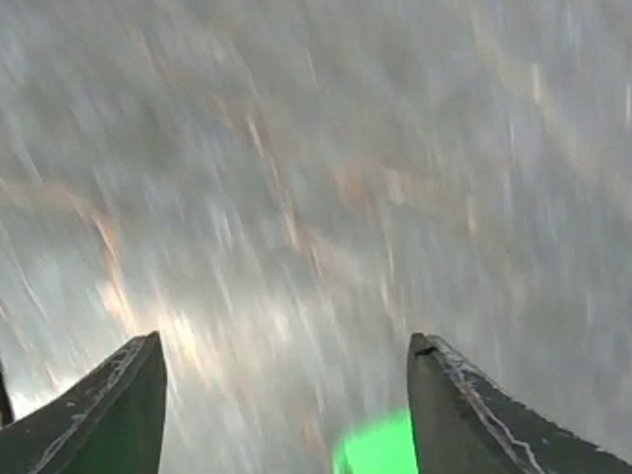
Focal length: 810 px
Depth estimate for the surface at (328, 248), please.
About 276 mm
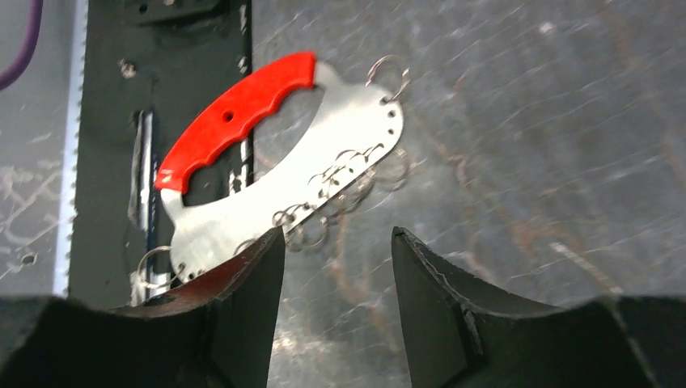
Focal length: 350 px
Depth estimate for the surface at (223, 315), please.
About 74 mm
